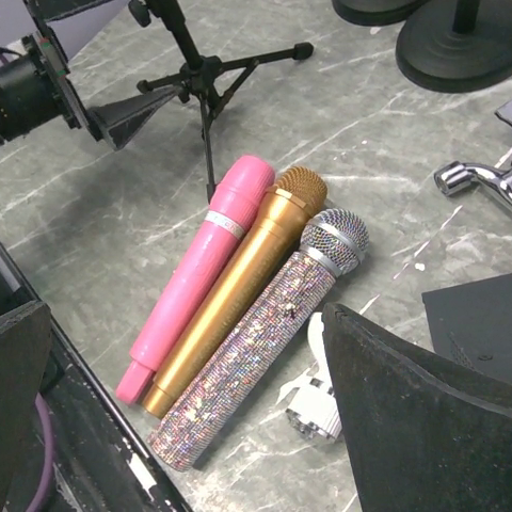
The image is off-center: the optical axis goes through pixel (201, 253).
where is the pink mic relative to the camera? answer as x, y, z in cm, using x right, y down, z forward. -> 3.7, -5.9, 39.4
Assuming the axes x right, y down, z forward, what is the location of the glitter microphone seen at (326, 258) in cm relative to the camera? -> 9.4, 0.3, 34.5
